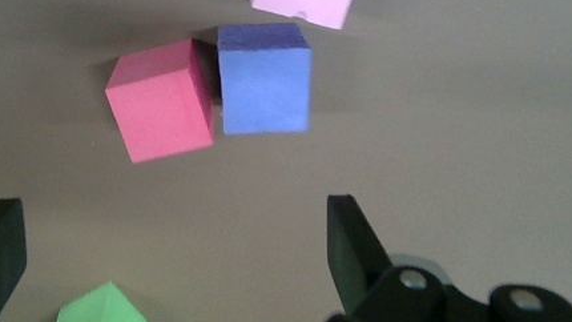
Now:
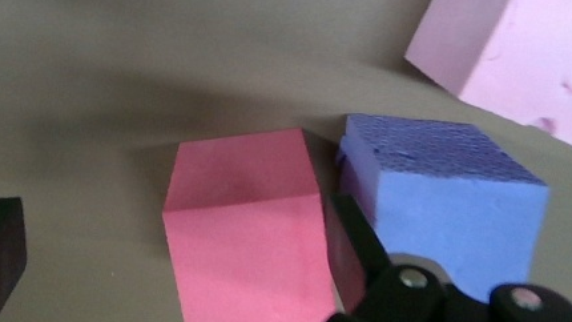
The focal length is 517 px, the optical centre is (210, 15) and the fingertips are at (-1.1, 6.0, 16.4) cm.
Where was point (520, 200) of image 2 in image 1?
[297, 57]
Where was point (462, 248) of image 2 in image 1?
[271, 88]
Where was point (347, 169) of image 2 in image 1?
[218, 58]
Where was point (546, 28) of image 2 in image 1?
out of view
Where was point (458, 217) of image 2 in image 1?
[265, 71]
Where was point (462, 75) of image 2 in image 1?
out of view
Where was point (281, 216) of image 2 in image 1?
[171, 83]
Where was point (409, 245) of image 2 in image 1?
[242, 90]
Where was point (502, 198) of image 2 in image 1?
[286, 58]
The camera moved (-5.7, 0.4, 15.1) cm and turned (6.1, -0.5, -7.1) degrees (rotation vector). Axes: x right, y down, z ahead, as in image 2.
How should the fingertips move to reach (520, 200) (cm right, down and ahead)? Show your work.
Match in image 1: (297, 57)
Lens distortion: small
Without the rotation = (297, 57) rotated by (-6.1, 0.5, 7.1) degrees = (294, 124)
Parallax in x = 294 − 520 = -226 px
Pixels from centre = 294 − 210 = 84 px
Depth = (focal length × move right − pixels from centre × move ahead) ÷ parallax = (517 × (-5.7) − 84 × 15.1) ÷ (-226) = (-2946.9 − 1268.4) ÷ (-226) = -4215.3 ÷ (-226) = 18.7 cm
Right of the camera ≈ 11.4 cm
Down from the camera ≈ 6.8 cm
From the fingertips = (right, down, depth) − fingertips = (11.4, 6.8, 18.7) − (-1.1, 6.0, 16.4) = (12.5, 0.8, 2.3) cm
Between the fingers? no
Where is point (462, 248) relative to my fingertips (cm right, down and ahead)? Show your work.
Match in image 1: (271, 88)
Lens distortion: small
Without the rotation = (271, 88) rotated by (-6.1, 0.5, 7.1) degrees = (264, 153)
Parallax in x = 264 − 462 = -198 px
Pixels from centre = 264 − 210 = 54 px
Depth = (focal length × move right − pixels from centre × move ahead) ÷ parallax = (517 × (-5.7) − 54 × 15.1) ÷ (-198) = (-2946.9 − 815.4) ÷ (-198) = -3762.3 ÷ (-198) = 19.0 cm
Right of the camera ≈ 9.4 cm
Down from the camera ≈ 8.7 cm
From the fingertips = (right, down, depth) − fingertips = (9.4, 8.7, 19.0) − (-1.1, 6.0, 16.4) = (10.5, 2.7, 2.6) cm
Between the fingers? no
